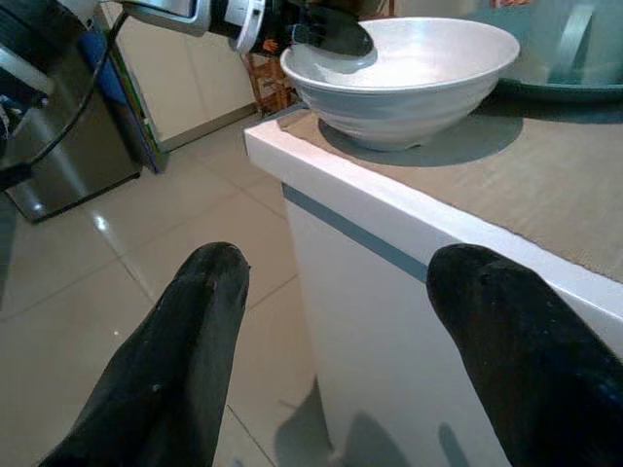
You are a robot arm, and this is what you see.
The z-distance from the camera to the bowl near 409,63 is 13.1 inches.
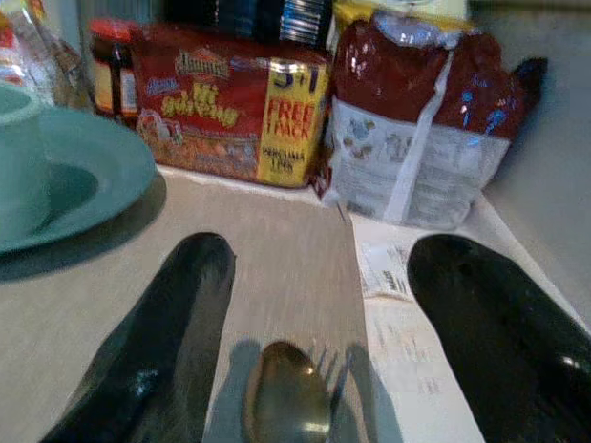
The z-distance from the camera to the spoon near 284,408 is 6.7 inches.
